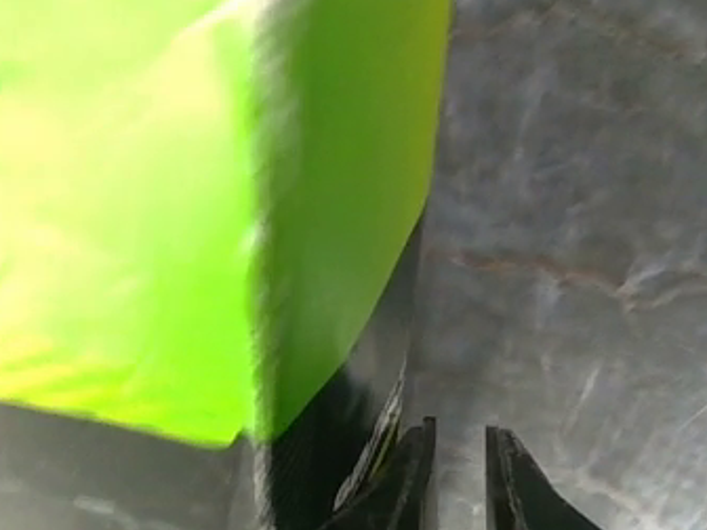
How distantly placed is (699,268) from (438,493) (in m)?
0.09

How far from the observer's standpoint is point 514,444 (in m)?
0.13

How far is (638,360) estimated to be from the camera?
0.16m

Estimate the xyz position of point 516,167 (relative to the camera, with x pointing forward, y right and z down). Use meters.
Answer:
(0.166, 0.033, -0.020)

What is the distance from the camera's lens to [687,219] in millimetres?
149

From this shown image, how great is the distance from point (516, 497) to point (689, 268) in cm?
7.2

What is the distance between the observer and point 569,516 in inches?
3.74

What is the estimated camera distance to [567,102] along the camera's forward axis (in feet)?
0.52

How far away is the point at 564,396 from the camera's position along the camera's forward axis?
6.78 inches

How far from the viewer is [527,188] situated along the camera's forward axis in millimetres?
166

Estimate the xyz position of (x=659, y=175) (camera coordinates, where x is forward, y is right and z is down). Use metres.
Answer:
(0.150, 0.058, -0.017)

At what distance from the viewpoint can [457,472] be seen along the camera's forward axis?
19.3cm

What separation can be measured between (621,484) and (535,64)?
0.09 m

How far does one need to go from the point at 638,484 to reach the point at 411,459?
0.07 metres

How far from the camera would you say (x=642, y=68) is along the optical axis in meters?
0.15

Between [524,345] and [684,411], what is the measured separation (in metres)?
0.04

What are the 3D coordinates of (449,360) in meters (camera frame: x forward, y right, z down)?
(0.186, 0.022, 0.022)
